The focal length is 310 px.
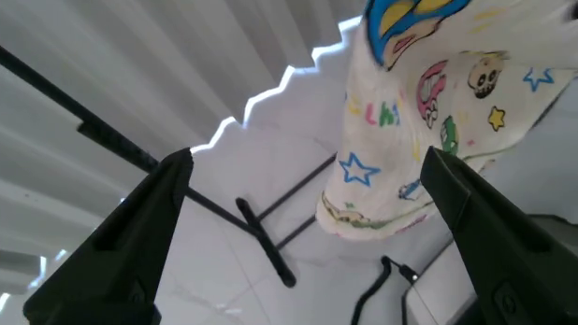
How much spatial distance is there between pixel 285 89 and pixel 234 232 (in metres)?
0.686

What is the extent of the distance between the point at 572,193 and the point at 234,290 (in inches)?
41.05

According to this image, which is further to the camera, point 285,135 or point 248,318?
point 285,135

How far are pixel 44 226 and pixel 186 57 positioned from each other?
0.929 m

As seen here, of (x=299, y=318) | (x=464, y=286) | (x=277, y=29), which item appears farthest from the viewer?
(x=277, y=29)

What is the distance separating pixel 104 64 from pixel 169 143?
0.419 metres

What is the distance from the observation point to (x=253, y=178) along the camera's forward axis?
4.034 feet

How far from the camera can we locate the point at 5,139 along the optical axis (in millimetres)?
983

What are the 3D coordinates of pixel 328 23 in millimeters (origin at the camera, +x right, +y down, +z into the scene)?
(176, -617, 1353)

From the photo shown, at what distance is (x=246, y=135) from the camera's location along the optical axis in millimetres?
1350

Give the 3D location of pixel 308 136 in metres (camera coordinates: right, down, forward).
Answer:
(0.078, -0.105, 1.243)

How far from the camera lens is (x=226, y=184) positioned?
1.262 meters

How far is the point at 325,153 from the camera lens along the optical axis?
1.179 metres

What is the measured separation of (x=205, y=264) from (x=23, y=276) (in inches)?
35.56

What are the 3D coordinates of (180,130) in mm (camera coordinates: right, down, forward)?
(-477, -141, 1320)

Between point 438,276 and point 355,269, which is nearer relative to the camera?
point 438,276

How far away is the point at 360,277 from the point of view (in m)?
0.919

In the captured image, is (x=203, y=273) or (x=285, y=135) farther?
(x=285, y=135)

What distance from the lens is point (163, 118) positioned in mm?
1243

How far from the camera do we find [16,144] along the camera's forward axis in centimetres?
101.0

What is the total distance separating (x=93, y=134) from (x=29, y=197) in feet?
3.139

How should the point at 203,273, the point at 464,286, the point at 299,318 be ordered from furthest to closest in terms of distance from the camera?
the point at 203,273, the point at 299,318, the point at 464,286

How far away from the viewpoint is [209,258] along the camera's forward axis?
1116mm
